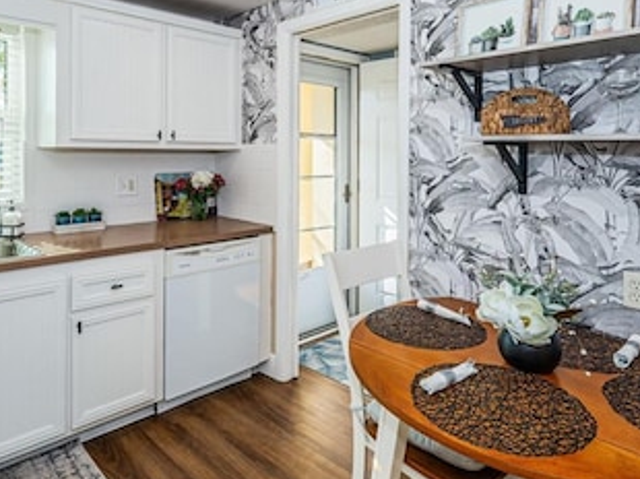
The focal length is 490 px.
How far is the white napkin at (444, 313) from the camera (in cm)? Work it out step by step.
Edges: (416, 302), (472, 322)
Physical size ~ 21.3 cm
Apparent size = sqrt((472 - 416)**2 + (322 - 302)**2) = 59 px
Distance from the camera = focal length * physical size / apparent size = 490 * 21.3 / 59 = 176.9 cm
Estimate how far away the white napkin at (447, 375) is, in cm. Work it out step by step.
Edges: (420, 389), (475, 363)
Physical size ~ 15.6 cm
Apparent size = sqrt((475 - 420)**2 + (389 - 363)**2) = 61 px
Distance from the camera = focal length * physical size / apparent size = 490 * 15.6 / 61 = 125.3 cm
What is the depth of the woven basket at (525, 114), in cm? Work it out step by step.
Edges: (479, 113), (570, 110)
Physical size ~ 32.8 cm
Apparent size = sqrt((570 - 479)**2 + (113 - 110)**2) = 91 px
Distance from the camera = focal length * physical size / apparent size = 490 * 32.8 / 91 = 176.6 cm
